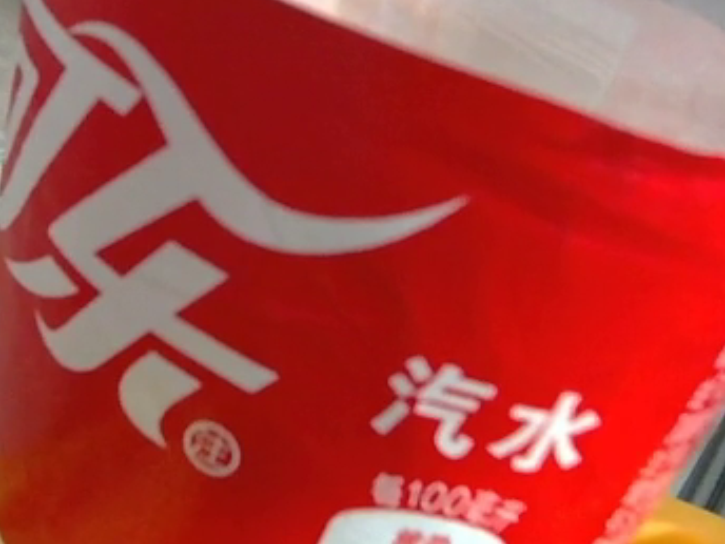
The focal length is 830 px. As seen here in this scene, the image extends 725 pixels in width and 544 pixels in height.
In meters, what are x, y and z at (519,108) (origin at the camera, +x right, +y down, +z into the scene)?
(0.008, -0.009, 0.046)

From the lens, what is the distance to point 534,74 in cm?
5.2

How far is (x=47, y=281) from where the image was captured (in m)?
0.06

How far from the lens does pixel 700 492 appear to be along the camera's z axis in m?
0.61

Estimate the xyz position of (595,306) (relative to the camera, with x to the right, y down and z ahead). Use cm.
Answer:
(1.3, 0.2, 5.1)

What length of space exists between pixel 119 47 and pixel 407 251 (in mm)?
22

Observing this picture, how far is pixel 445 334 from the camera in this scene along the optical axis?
5.1 cm

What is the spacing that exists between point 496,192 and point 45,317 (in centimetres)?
3.3

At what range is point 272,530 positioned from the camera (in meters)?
0.06

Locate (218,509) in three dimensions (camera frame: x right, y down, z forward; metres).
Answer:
(-0.010, 0.015, 0.055)

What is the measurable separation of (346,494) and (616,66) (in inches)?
1.27

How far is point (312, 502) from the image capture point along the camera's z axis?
0.05m

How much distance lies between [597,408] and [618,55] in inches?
0.88

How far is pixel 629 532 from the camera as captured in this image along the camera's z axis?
0.06m

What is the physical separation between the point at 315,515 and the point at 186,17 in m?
0.03

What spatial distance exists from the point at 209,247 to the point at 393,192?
12 millimetres

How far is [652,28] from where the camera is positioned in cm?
5.7

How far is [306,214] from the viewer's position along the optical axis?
49 millimetres
